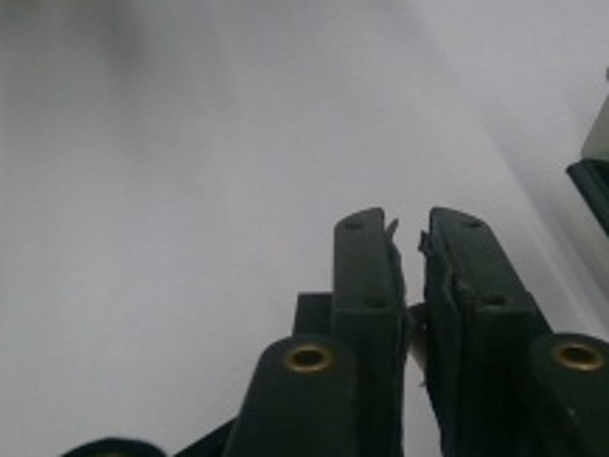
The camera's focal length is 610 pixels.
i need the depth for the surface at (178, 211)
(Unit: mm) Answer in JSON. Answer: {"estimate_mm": 176}
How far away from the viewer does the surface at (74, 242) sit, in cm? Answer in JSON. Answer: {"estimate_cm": 17.2}
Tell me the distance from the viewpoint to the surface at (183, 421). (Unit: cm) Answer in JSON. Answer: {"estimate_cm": 14.3}
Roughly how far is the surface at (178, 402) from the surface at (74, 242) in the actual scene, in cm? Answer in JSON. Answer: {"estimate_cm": 5.6}
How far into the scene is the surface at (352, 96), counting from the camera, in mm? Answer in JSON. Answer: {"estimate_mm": 199}
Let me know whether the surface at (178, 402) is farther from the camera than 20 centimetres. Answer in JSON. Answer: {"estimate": false}
